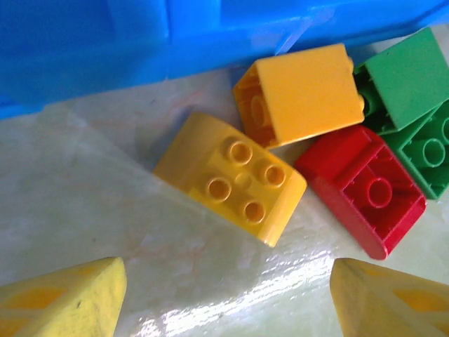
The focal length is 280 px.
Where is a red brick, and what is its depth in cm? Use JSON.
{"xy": [364, 189], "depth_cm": 11.9}
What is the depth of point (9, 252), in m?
0.105
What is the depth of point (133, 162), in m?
0.117
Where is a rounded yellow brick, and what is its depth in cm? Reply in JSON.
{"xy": [232, 179], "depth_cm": 10.5}
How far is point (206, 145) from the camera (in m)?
0.107
